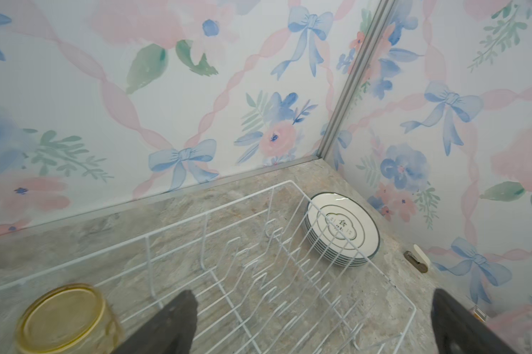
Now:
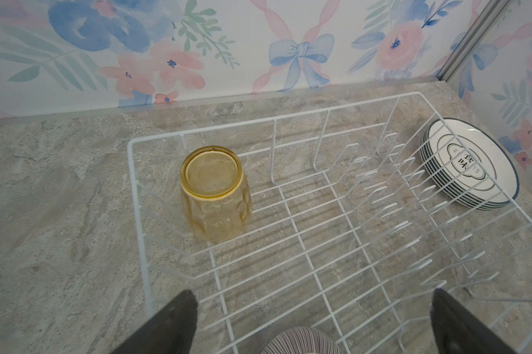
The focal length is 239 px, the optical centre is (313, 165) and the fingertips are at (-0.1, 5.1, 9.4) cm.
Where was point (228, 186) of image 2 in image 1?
[86, 324]
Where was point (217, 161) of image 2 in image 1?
[74, 297]
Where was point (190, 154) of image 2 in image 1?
[35, 302]
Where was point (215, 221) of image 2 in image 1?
out of view
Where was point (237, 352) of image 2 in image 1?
out of view
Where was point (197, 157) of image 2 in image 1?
[44, 303]
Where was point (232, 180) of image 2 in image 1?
[91, 316]
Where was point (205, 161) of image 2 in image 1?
[57, 302]
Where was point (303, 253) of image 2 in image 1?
out of view
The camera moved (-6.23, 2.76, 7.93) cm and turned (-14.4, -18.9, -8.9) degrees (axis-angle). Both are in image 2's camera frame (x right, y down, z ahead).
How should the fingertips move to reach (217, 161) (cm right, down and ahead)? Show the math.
Same point in image 1: (74, 297)
Lens distortion: small, but non-square pixels can throw off triangulation
Depth: about 26.1 cm
Right of the camera = (x - centre x) * depth / focal length = (217 - 313) * 26.1 / 239 = -10.5 cm
Down from the camera = (y - centre y) * depth / focal length = (161 - 165) * 26.1 / 239 = -0.4 cm
From the fingertips = (right, down, depth) - fingertips = (-10.5, -0.4, 26.1) - (-0.1, 5.1, 9.4) = (-10.4, -5.5, 16.7) cm
Between the fingers? no
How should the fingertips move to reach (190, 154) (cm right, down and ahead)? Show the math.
Same point in image 1: (35, 302)
Lens distortion: small, but non-square pixels can throw off triangulation
Depth: about 25.5 cm
Right of the camera: about -13.1 cm
Down from the camera: about -1.0 cm
From the fingertips = (right, down, depth) - fingertips = (-13.1, -1.0, 25.5) - (-0.1, 5.1, 9.4) = (-13.0, -6.1, 16.1) cm
Between the fingers? no
